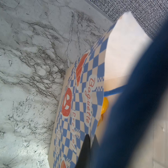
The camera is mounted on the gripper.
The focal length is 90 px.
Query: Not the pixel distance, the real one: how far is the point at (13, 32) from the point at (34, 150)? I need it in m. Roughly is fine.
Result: 0.33
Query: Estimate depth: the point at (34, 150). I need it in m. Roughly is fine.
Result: 0.29
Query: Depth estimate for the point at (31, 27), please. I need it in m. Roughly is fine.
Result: 0.30
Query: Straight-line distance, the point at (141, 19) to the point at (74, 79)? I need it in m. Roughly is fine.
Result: 0.50
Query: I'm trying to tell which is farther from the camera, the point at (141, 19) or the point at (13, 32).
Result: point at (141, 19)
